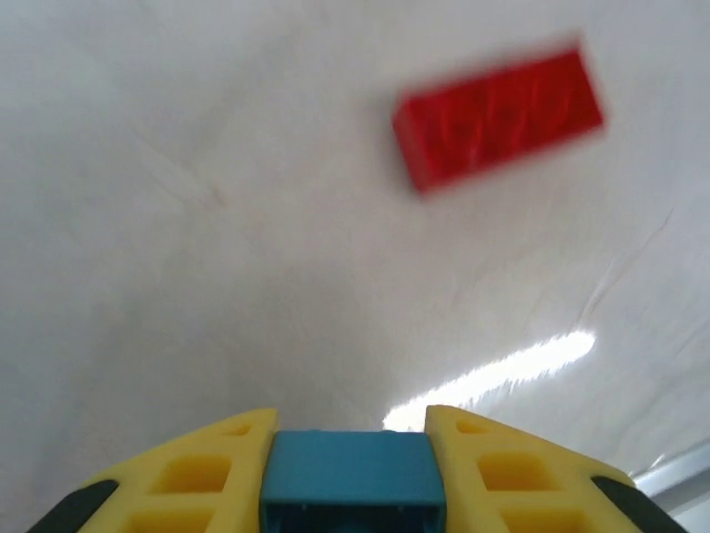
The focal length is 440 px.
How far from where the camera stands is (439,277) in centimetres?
15.6

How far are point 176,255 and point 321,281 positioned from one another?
0.05m

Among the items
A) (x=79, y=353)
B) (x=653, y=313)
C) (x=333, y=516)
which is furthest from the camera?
(x=653, y=313)

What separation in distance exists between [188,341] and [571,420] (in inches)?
5.52

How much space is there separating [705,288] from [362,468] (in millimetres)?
169

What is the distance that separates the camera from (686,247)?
0.17m

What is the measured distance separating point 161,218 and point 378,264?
0.250 ft

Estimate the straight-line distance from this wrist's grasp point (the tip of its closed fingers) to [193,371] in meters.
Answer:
0.07

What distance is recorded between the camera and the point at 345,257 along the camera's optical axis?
0.15m

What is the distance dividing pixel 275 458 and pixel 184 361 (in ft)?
0.29

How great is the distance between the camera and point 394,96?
158 mm

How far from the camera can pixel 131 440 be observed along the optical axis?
14.3 centimetres

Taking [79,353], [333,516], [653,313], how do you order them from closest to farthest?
[333,516]
[79,353]
[653,313]

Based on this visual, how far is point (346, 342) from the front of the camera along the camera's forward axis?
0.498 feet

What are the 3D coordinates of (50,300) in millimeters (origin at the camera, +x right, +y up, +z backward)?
(-99, -11, -143)

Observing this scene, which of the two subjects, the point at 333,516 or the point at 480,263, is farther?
the point at 480,263

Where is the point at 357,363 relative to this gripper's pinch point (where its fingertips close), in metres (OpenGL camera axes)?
(0.002, 0.002, -0.059)

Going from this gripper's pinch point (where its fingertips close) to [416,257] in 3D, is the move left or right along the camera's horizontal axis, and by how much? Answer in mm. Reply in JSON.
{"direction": "right", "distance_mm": 23}

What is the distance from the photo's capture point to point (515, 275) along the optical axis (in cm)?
15.9

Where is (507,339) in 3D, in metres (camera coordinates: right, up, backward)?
(0.058, -0.026, -0.158)

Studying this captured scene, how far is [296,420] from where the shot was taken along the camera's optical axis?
149 millimetres

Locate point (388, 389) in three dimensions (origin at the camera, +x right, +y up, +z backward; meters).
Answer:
(0.014, -0.042, -0.152)

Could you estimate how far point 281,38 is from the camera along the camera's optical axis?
0.508ft

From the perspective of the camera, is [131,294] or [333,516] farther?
[131,294]

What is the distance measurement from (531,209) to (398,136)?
0.06 meters

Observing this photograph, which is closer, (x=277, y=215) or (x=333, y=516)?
(x=333, y=516)

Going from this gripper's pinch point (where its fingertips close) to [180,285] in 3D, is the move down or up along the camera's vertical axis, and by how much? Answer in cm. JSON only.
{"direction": "up", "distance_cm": 2.9}
